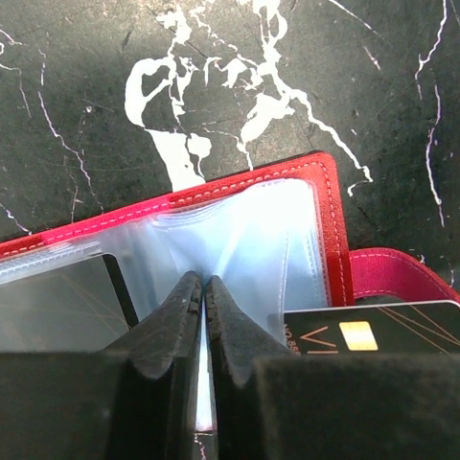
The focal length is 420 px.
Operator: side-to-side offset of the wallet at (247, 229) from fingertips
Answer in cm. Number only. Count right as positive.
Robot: +1.6
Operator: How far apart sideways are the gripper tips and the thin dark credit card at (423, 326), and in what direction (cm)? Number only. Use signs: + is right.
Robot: +5.9
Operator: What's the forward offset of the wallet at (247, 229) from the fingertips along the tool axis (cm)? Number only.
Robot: 1.1
